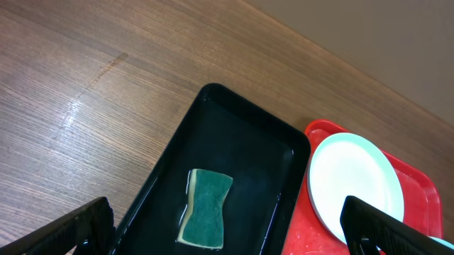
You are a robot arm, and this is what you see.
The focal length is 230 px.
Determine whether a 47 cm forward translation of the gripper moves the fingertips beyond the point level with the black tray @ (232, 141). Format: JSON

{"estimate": true}

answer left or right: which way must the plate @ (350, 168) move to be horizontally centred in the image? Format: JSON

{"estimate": "left"}

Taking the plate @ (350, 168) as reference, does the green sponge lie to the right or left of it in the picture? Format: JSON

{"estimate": "left"}

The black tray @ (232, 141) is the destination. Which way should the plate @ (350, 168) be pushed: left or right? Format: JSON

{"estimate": "left"}

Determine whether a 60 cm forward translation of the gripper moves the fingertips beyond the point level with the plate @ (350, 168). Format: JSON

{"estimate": true}

